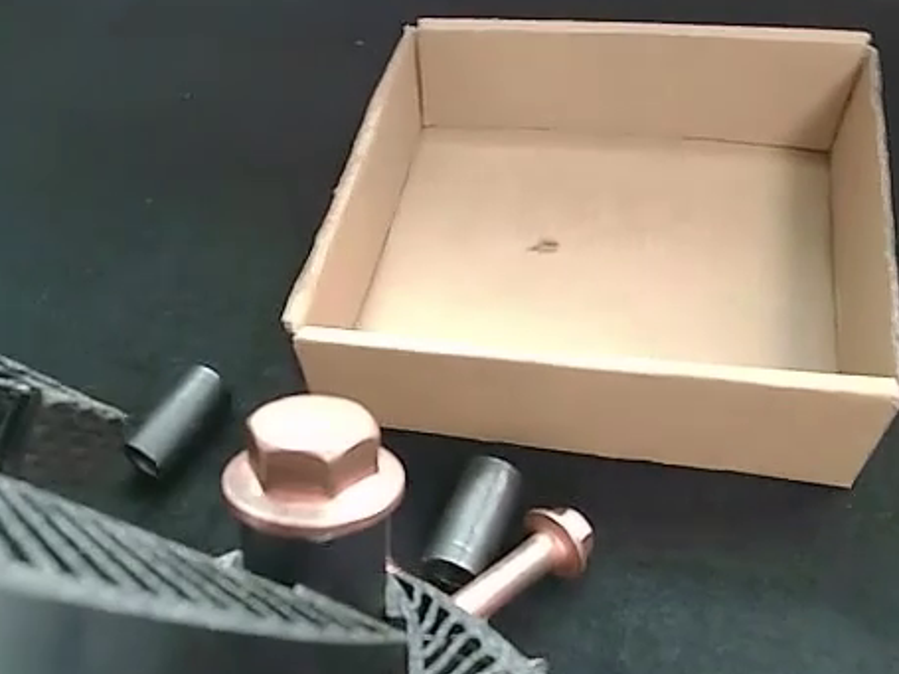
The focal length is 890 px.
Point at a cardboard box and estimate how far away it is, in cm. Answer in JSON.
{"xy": [583, 400], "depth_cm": 25.7}
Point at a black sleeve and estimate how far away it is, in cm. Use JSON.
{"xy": [307, 552], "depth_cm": 11.2}
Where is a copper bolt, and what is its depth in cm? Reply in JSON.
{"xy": [307, 461], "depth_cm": 11.0}
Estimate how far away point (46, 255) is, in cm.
37.7
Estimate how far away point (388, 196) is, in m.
0.337
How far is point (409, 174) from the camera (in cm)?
36.0
